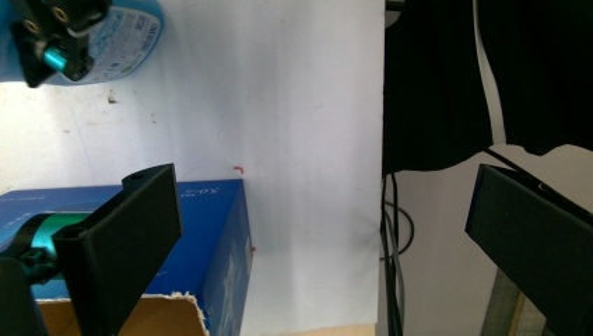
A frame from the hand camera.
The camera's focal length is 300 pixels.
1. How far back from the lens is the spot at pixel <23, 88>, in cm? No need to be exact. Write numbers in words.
twenty-eight centimetres
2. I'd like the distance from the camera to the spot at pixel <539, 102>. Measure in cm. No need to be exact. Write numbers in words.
thirty-five centimetres
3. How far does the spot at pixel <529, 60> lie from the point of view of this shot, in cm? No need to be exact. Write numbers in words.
thirty-three centimetres
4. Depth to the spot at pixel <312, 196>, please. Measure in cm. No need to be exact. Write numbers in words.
thirty-two centimetres
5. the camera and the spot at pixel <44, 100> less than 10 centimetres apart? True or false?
false
